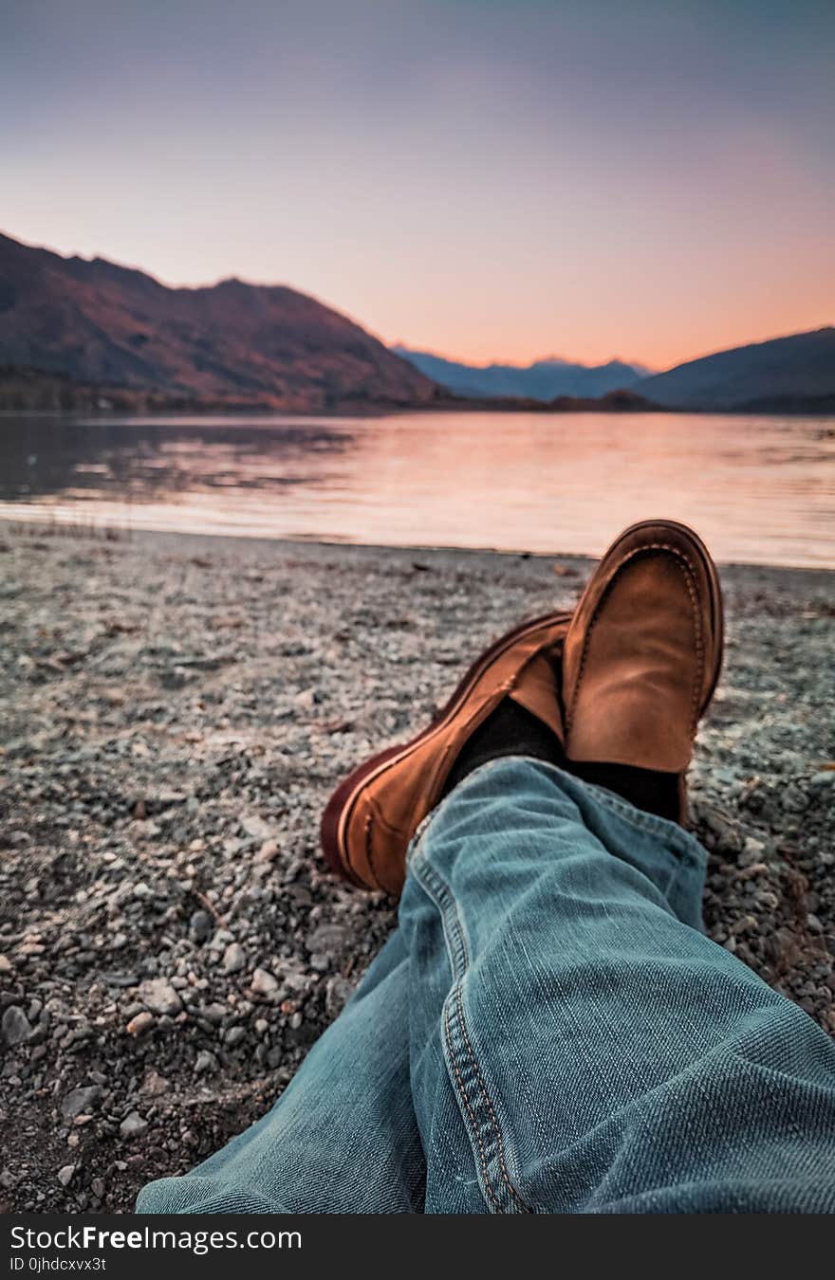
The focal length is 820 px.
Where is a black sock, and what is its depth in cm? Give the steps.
Location: (506, 741)
Edges: (453, 765), (547, 726)
Size in pixels = √((547 − 453)² + (765 − 726)²) = 102 px
Real size ≈ 6.5 cm
Depth = focal length × real size ÷ size in pixels = 820 × 6.5 ÷ 102 = 52.3 cm
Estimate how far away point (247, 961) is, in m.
0.47
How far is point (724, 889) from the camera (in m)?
0.51
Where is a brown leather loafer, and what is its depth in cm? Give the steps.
Location: (644, 653)
Edges: (623, 763), (667, 520)
Size in pixels = √((667 − 623)² + (763 − 520)²) = 247 px
Real size ≈ 18.2 cm
Depth = focal length × real size ÷ size in pixels = 820 × 18.2 ÷ 247 = 60.4 cm
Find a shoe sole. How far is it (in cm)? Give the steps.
Location: (405, 749)
Edges: (323, 851), (564, 611)
Size in pixels = √((564 − 323)² + (851 − 611)²) = 340 px
Real size ≈ 21.9 cm
Depth = focal length × real size ÷ size in pixels = 820 × 21.9 ÷ 340 = 52.8 cm
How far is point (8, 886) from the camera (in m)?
0.51
